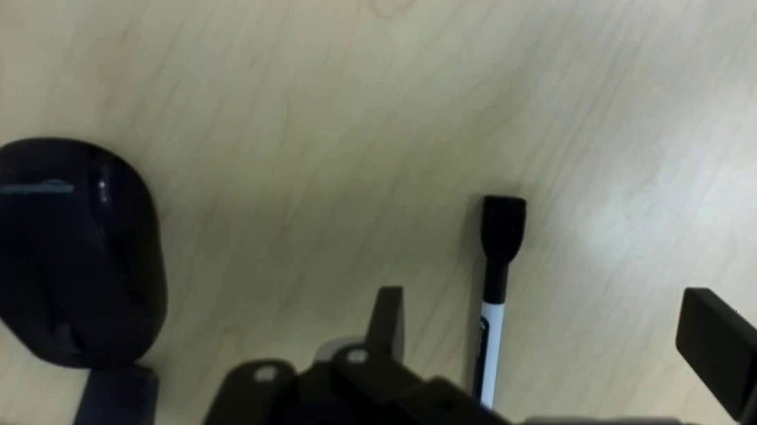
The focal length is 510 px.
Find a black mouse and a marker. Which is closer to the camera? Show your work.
Black mouse: at (78, 258), depth ≈ 18.9 cm
Marker: at (503, 225), depth ≈ 22.0 cm
Comparison: 18.9 < 22.0
Answer: black mouse
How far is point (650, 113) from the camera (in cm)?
22.3
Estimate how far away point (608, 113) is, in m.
0.222
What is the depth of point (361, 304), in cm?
23.3
